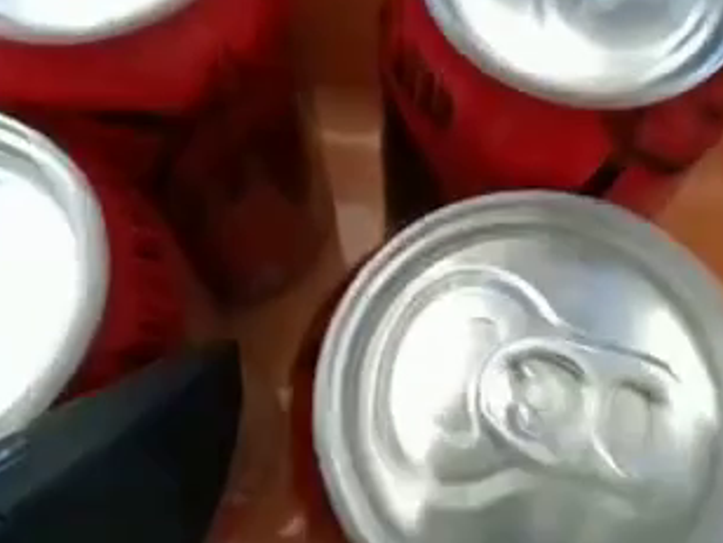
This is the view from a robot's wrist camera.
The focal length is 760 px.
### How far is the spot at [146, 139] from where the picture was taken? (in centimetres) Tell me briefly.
From the lens, the spot at [146, 139] is about 13.0 centimetres away.

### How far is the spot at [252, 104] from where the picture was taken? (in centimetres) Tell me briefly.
From the lens, the spot at [252, 104] is about 14.1 centimetres away.

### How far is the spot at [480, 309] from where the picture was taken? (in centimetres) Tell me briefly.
From the lens, the spot at [480, 309] is about 9.8 centimetres away.

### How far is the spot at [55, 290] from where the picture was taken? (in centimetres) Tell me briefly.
From the lens, the spot at [55, 290] is about 10.1 centimetres away.

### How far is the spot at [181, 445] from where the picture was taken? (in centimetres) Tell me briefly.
From the lens, the spot at [181, 445] is about 9.0 centimetres away.

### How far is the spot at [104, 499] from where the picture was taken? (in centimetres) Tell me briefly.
From the lens, the spot at [104, 499] is about 7.5 centimetres away.

